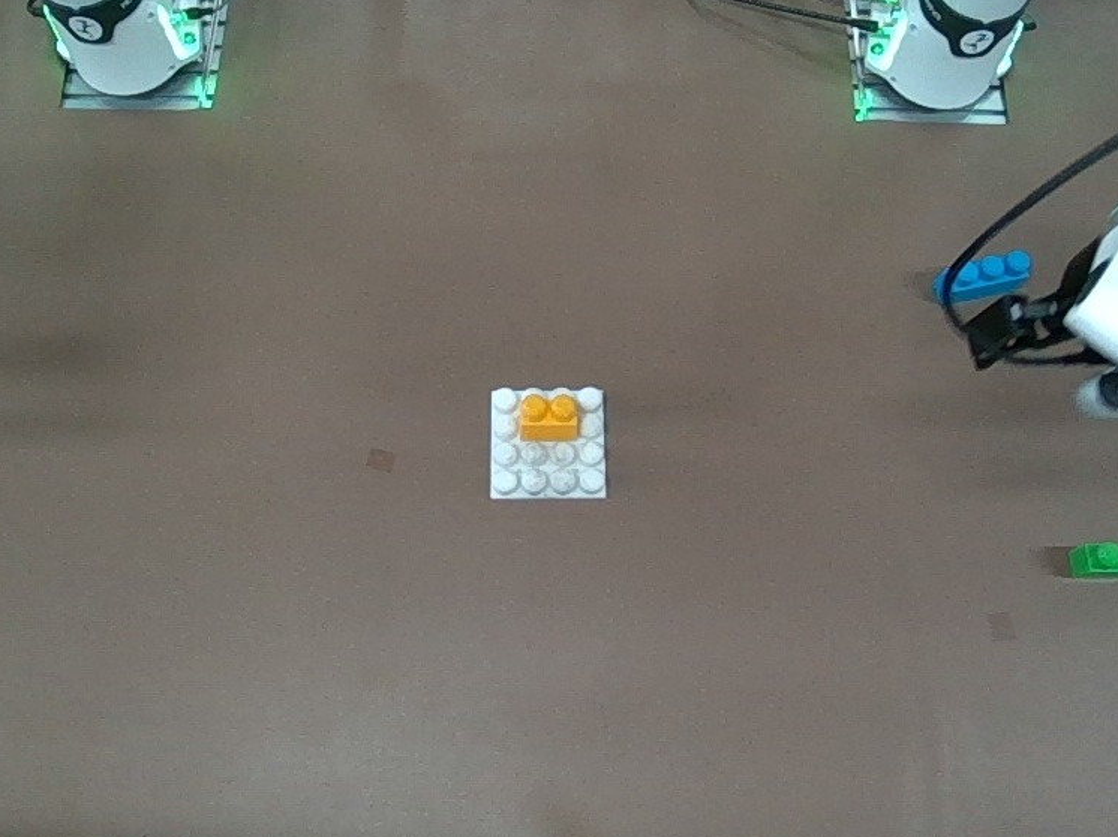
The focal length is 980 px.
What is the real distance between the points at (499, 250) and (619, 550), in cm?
39.7
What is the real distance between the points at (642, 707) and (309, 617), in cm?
36.6
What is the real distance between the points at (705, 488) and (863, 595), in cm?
20.4
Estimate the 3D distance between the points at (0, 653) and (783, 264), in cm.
98.8
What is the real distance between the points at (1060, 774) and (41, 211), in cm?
132.7
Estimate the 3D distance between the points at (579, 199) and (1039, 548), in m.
0.667
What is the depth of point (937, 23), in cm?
115.3
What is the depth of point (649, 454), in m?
1.114
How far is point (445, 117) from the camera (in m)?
1.251
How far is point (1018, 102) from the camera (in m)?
1.258
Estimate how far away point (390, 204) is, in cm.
121.9
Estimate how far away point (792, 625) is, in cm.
105.0
